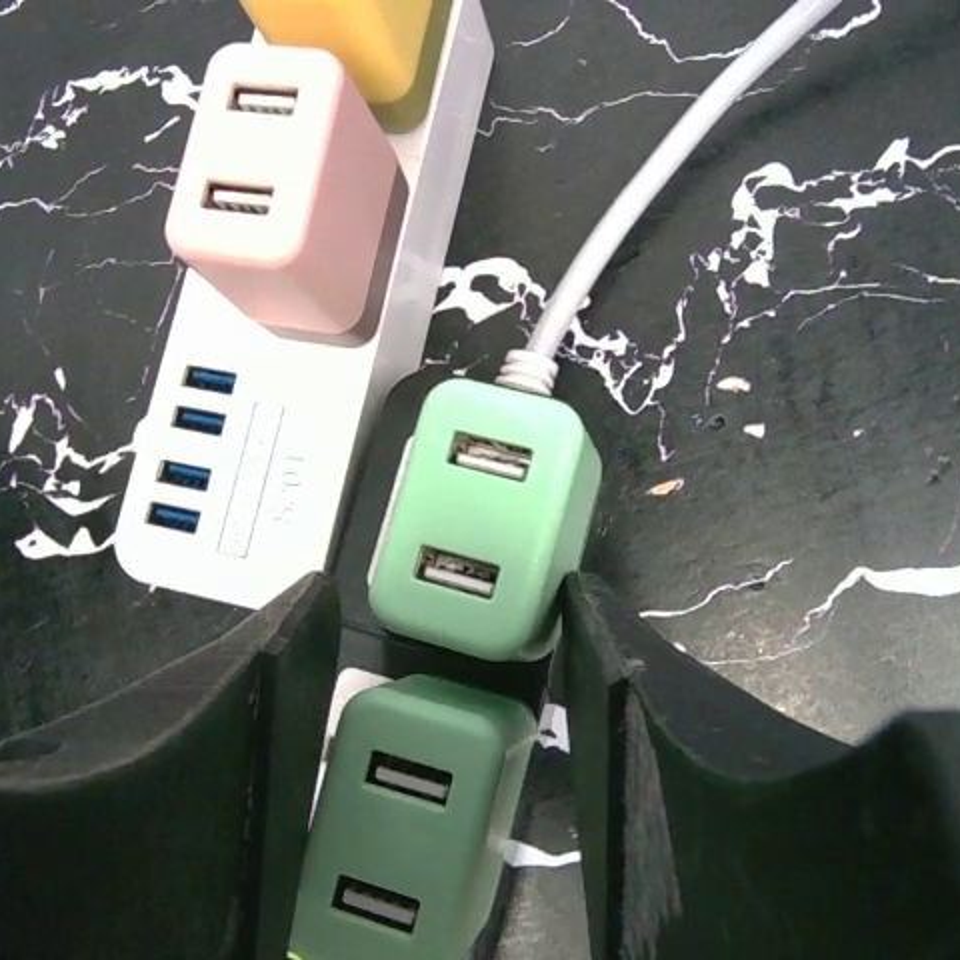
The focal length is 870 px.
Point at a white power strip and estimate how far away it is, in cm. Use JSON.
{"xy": [245, 429], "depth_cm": 18.6}
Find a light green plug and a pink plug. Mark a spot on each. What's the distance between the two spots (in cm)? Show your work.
Light green plug: at (483, 517), depth ≈ 14.0 cm
Pink plug: at (271, 191), depth ≈ 14.5 cm
Difference in the image plane ≈ 6.5 cm
Depth difference = 14.5 − 14.0 = 0.5 cm
Straight-line distance = √(difference in the image plane² + depth difference²) = √(6.5² + 0.5²) = 6.5 cm
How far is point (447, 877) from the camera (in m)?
0.13
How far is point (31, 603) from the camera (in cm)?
22.2
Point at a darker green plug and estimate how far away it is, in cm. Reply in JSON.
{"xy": [413, 821], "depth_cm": 13.3}
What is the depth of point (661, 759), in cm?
7.5
